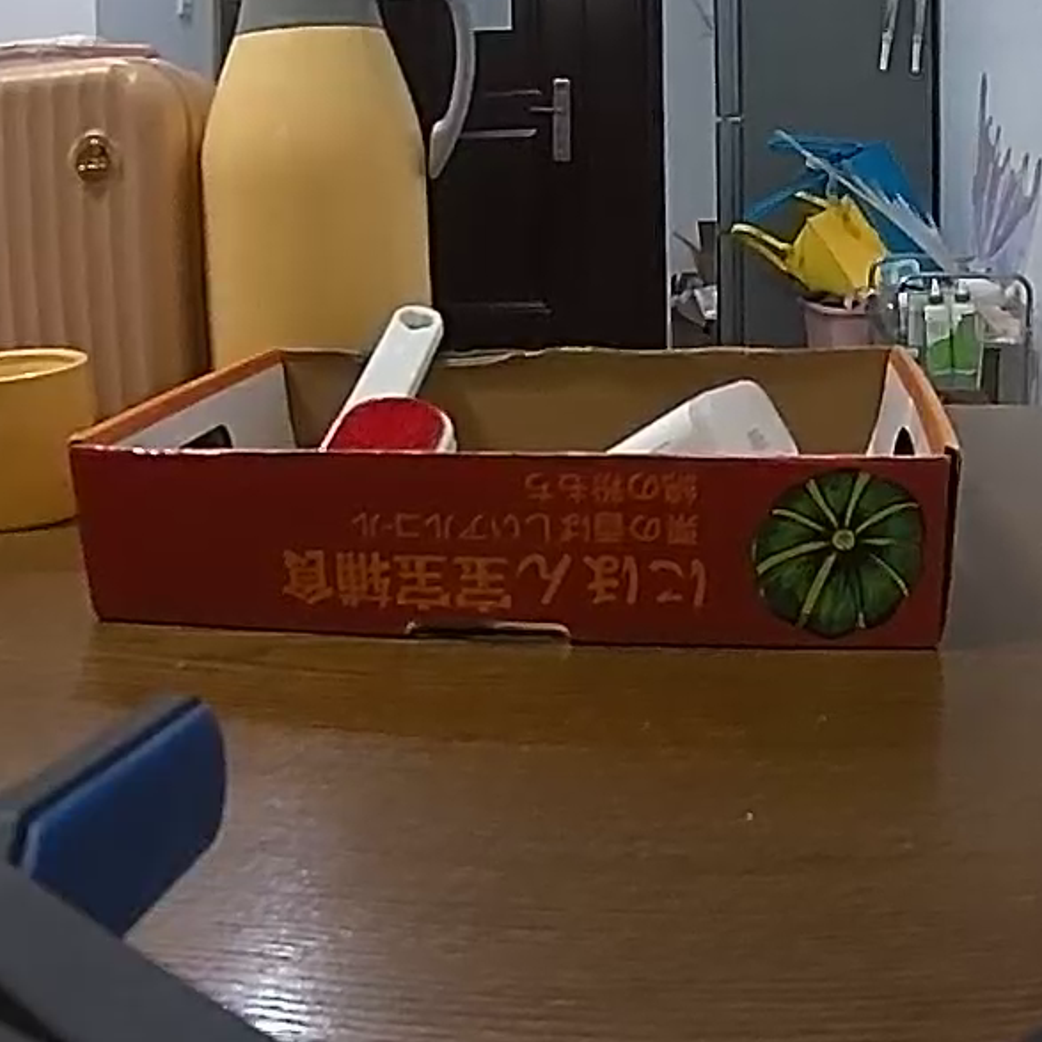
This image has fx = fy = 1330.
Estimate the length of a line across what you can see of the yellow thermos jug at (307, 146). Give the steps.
Actual span ~ 15.1 cm
Edges: (202, 137), (448, 160)
Apparent span = sqrt((448 - 202)**2 + (160 - 137)**2) = 247 px
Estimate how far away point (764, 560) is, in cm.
45.2
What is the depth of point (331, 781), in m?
0.363
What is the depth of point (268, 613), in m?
0.474
